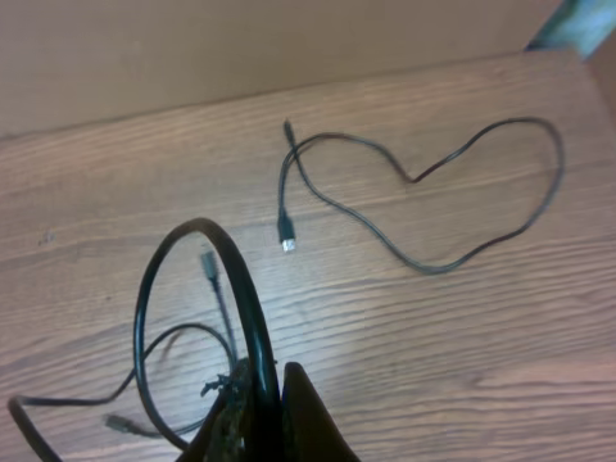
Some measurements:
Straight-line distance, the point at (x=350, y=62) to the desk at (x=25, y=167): 421 mm.
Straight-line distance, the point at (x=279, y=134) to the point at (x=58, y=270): 303 mm.
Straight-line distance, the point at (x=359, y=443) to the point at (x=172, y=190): 341 mm.
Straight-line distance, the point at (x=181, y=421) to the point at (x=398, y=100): 446 mm.
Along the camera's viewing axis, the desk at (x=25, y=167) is 488 mm out.
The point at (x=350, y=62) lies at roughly 507 mm from the camera.
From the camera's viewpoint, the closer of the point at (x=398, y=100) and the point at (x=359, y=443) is the point at (x=359, y=443).
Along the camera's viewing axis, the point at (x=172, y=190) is 485 mm out.
